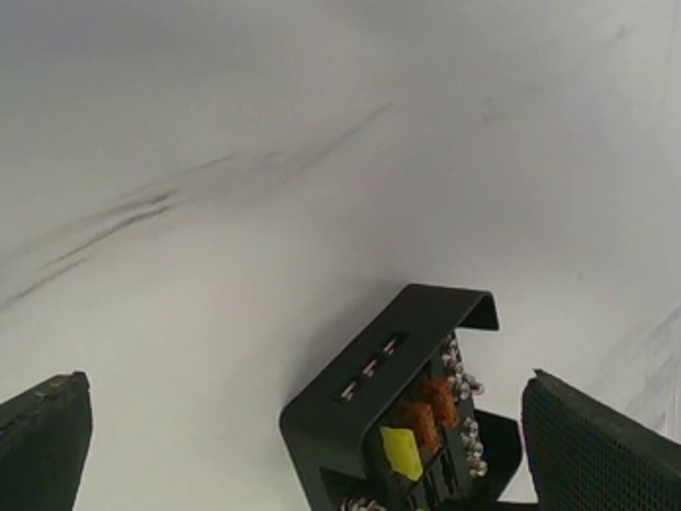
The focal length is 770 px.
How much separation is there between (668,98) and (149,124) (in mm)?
420

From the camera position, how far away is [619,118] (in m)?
0.45

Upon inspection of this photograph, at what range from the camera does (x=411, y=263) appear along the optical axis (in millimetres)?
298

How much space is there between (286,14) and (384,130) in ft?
0.20

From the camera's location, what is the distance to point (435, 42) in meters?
0.30

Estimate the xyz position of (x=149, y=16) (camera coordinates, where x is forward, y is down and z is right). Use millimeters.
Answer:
(196, -61, -49)

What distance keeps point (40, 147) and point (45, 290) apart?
0.03m

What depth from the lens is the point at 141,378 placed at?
0.662 ft

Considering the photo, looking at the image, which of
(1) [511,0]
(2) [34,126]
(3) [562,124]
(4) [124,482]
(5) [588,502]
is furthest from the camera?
(3) [562,124]

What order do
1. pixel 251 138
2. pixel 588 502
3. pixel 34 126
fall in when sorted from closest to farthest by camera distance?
pixel 588 502 < pixel 34 126 < pixel 251 138

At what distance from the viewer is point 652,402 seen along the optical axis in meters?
0.55

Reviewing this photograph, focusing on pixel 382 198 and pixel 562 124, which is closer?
pixel 382 198

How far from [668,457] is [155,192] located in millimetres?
143

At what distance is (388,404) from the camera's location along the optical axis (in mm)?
234

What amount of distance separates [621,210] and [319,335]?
27.9 centimetres

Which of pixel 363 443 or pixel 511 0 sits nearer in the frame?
pixel 363 443

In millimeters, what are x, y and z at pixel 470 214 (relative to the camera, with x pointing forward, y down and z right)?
(329, -17, 55)

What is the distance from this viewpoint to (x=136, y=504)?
204mm

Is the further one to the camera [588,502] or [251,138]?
[251,138]

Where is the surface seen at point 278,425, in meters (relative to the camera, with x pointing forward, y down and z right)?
(0.246, 0.055, -0.020)

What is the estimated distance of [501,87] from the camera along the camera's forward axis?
1.119ft

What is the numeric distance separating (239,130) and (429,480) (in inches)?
5.59

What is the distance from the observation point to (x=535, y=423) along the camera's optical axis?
0.466 feet
